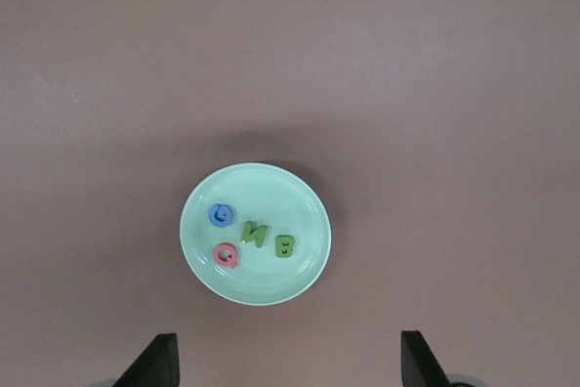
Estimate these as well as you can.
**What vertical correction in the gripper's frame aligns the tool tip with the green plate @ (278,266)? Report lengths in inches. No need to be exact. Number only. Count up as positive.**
-3

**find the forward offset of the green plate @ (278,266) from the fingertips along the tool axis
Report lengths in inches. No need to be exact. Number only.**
14

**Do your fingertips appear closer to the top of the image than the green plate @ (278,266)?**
no

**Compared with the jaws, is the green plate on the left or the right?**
left

